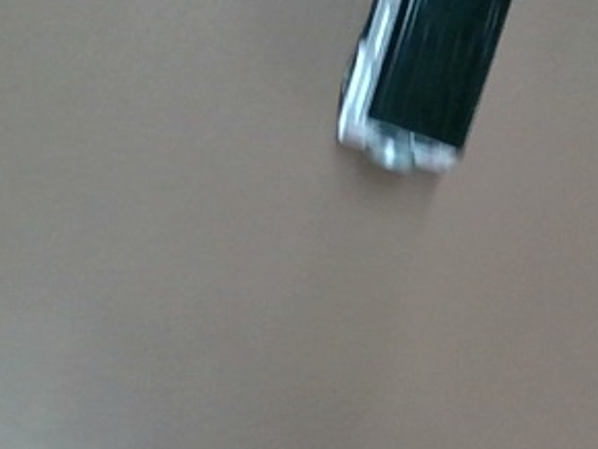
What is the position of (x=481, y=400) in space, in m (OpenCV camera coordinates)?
(0.093, 0.090, 0.393)

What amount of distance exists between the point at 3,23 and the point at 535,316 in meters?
0.271

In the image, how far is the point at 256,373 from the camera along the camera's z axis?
1.242 ft

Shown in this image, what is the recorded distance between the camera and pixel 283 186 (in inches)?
14.50

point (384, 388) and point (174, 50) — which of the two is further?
point (384, 388)

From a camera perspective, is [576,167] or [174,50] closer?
[174,50]

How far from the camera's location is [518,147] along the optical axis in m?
0.378

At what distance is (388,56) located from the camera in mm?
302

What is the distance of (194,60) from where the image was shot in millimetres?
357

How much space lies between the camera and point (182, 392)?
376 millimetres

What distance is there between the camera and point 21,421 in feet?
1.212

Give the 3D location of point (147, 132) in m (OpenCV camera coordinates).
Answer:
(-0.064, -0.038, 0.359)

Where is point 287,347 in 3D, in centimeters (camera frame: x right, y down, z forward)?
(-0.5, 5.9, 37.9)

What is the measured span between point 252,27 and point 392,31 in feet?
0.259

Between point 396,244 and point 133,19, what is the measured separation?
149mm

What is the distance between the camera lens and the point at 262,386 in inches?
14.94

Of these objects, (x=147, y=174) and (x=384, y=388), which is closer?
(x=147, y=174)

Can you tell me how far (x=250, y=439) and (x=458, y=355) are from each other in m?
0.110

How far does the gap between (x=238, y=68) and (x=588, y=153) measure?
0.558 feet

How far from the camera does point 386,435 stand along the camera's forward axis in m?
0.390

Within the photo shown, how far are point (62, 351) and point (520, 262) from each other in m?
0.219
